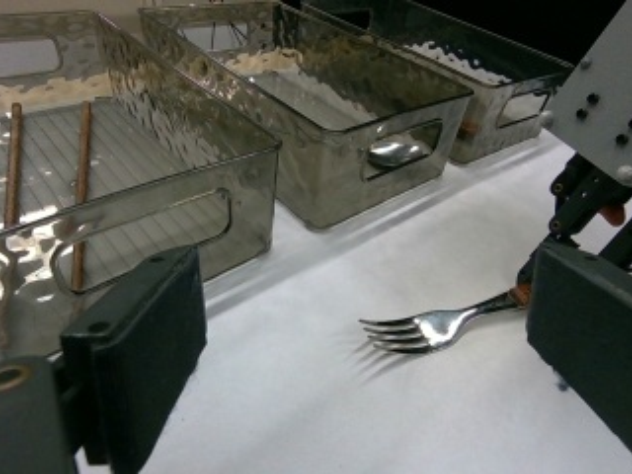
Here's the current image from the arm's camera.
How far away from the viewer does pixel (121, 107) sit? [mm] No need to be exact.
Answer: roughly 391 millimeters
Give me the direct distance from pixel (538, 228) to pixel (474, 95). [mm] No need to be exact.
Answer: roughly 119 millimeters
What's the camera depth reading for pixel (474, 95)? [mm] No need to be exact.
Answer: roughly 347 millimeters
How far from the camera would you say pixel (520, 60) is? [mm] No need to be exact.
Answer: roughly 449 millimeters
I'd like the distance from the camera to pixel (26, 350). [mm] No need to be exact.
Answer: roughly 190 millimeters
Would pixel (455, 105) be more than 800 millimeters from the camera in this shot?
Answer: no
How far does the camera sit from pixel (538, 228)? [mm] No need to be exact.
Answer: roughly 329 millimeters
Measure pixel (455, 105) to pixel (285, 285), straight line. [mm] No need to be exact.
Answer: roughly 184 millimeters
